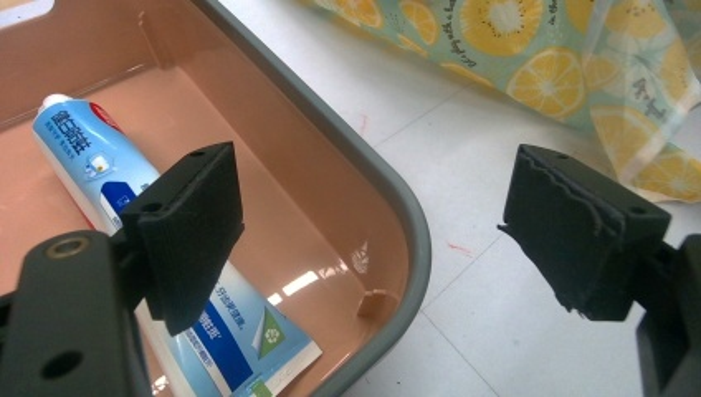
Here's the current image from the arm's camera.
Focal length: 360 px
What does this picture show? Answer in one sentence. A black two-fingered gripper hovers over a brownish-orange tray with a grey rim holding a blue and white toothpaste tube, next to fruit-patterned fabric on a pale tiled surface.
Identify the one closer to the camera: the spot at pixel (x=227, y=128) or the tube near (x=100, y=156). The tube near (x=100, y=156).
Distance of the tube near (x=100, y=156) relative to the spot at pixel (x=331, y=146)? Around 4.6 inches.
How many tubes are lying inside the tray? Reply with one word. One
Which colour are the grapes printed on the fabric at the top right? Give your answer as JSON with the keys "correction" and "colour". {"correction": "The fabric is printed with citrus slices, not grapes", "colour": "yellow"}
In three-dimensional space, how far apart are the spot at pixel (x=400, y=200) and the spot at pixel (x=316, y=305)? Around 3.6 inches.
